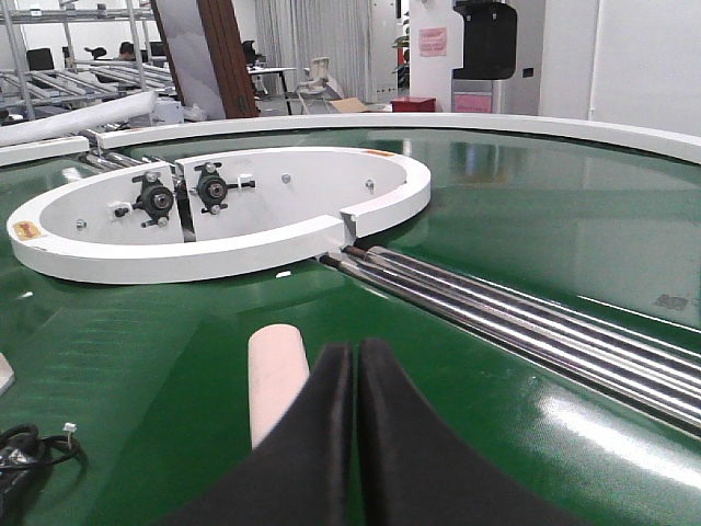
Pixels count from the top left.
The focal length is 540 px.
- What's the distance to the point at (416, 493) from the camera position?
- 2.5 inches
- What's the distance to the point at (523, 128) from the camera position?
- 55.7 inches
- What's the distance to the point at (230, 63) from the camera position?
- 79.0 inches
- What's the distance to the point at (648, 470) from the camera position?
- 12.8 inches
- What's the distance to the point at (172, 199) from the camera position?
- 41.3 inches
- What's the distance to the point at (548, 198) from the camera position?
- 34.0 inches
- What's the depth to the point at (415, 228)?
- 30.4 inches
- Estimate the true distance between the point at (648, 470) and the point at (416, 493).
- 13.1 inches
